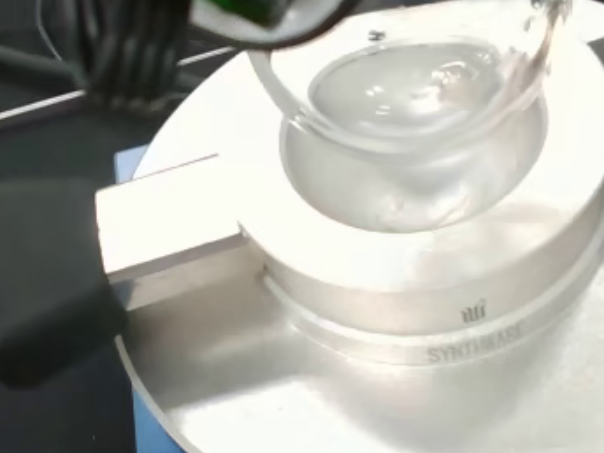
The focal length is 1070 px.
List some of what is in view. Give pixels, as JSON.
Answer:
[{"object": "round glass belly", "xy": [422, 93]}]

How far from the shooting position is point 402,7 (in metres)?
0.172

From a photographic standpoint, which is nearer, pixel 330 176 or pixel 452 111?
pixel 452 111

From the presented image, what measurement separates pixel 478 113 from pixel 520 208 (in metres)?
0.024

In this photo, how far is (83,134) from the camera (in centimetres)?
39.7

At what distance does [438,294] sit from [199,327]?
5.6 cm

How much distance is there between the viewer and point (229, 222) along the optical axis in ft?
0.693

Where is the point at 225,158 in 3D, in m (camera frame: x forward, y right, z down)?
(0.217, -0.015, -0.014)

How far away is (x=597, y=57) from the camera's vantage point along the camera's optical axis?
213mm

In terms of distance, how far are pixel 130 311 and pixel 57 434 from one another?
0.365ft

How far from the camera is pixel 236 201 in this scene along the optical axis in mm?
211

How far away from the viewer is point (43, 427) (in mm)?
324

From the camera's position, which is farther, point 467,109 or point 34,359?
point 34,359

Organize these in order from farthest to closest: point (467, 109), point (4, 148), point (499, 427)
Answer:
point (4, 148) → point (499, 427) → point (467, 109)

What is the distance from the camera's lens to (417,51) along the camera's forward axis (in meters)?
0.175

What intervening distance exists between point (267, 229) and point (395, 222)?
0.97 inches

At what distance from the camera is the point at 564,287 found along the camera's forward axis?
0.204m

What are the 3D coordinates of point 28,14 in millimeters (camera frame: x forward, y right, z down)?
(443, -112, -87)
